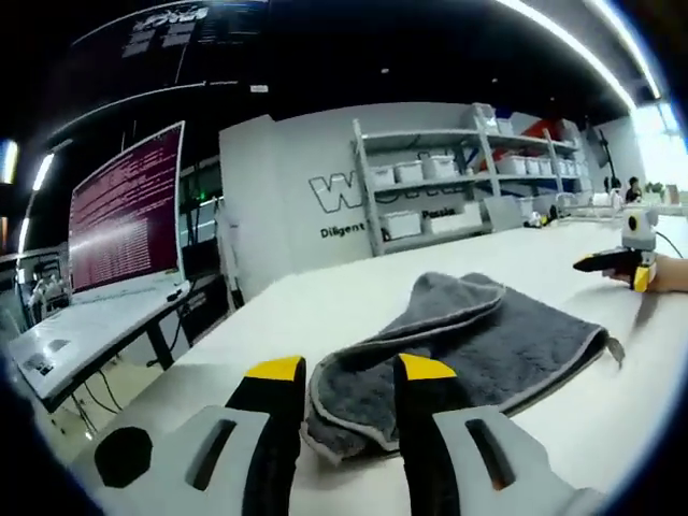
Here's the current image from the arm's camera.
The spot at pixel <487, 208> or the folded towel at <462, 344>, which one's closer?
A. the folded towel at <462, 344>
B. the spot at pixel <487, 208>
A
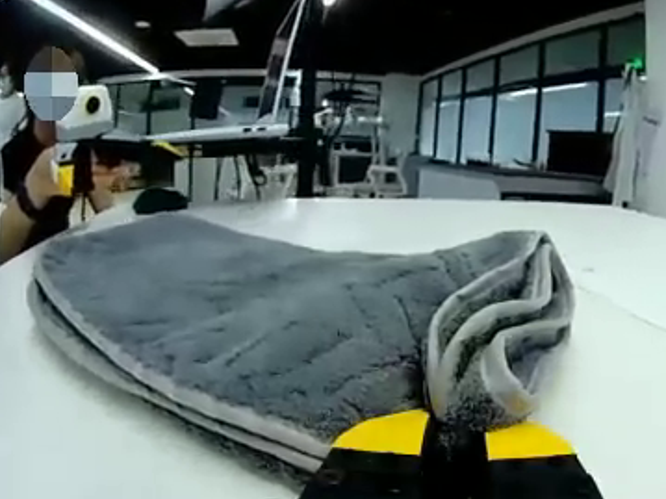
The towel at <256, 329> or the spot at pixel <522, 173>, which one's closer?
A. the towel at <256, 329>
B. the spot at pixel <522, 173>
A
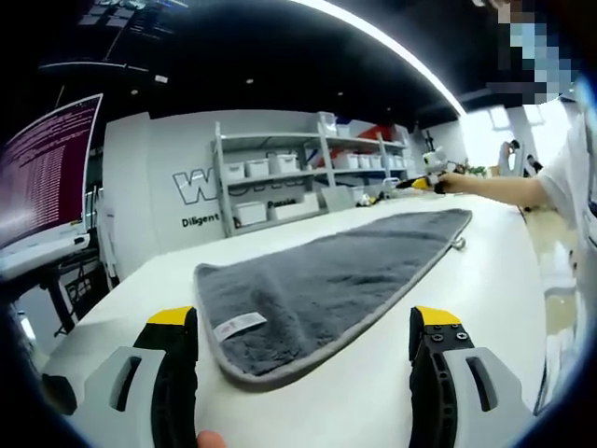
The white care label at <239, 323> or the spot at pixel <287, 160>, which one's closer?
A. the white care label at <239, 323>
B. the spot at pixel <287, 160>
A
